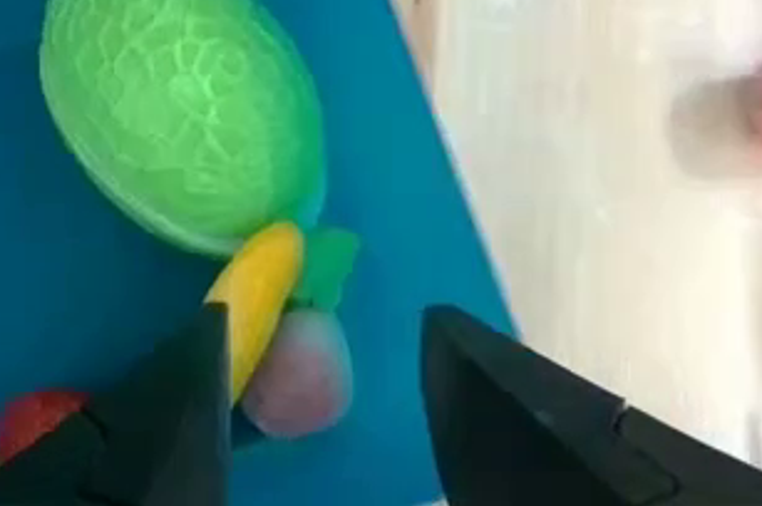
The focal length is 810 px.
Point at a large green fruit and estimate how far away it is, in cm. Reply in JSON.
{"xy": [177, 80], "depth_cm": 14.7}
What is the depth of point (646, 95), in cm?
21.5
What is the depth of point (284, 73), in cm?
15.5
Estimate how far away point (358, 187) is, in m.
0.158
